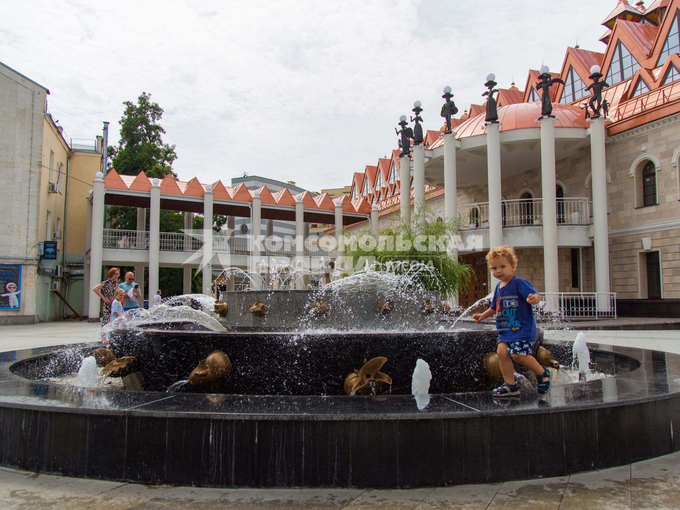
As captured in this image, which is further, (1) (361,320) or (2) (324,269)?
(2) (324,269)

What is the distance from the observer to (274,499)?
290 cm

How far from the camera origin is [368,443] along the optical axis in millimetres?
3063

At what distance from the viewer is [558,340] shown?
24.4ft

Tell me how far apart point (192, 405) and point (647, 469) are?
306 centimetres

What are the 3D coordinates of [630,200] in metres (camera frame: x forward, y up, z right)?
(21.39, 2.29, 12.19)

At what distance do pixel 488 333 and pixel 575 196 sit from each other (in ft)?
70.7

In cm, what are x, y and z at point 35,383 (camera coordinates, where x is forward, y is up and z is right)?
(417, -108, -256)

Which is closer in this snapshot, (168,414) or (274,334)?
(168,414)

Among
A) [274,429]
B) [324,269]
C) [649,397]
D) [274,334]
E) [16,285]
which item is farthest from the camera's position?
[324,269]

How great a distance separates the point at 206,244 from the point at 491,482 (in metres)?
23.2

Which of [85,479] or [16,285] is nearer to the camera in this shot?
[85,479]

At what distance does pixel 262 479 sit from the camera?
306 centimetres

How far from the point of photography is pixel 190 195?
1006 inches

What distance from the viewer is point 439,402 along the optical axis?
3.43 metres

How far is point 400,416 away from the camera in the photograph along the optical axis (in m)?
3.08

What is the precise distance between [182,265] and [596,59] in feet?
87.1

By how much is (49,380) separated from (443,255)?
12.8 meters

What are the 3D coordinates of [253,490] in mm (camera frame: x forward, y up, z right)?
(3029, -1425, -524)

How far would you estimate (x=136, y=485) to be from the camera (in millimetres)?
3099

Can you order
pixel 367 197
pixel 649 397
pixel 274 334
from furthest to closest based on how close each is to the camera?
pixel 367 197
pixel 274 334
pixel 649 397

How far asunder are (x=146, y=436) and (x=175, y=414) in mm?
238

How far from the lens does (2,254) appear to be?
2101 centimetres
